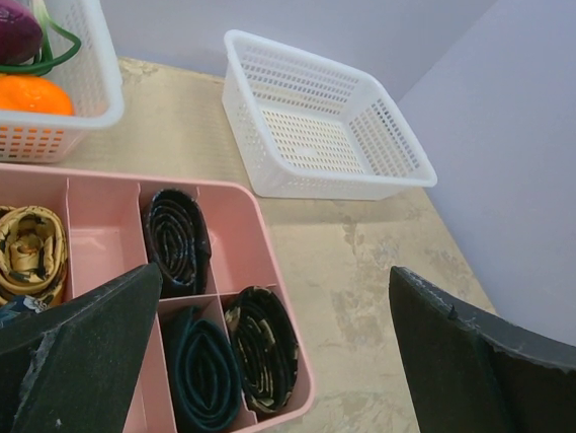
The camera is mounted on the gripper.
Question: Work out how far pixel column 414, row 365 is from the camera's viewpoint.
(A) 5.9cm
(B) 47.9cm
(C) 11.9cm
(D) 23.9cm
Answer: C

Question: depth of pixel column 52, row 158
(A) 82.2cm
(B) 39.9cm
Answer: B

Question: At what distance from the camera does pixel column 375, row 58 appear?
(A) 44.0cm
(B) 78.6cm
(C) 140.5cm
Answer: B

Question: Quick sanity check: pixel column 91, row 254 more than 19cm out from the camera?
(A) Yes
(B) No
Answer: A

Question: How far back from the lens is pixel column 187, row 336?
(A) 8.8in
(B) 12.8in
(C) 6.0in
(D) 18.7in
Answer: B

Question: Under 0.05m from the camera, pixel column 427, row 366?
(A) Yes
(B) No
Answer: B

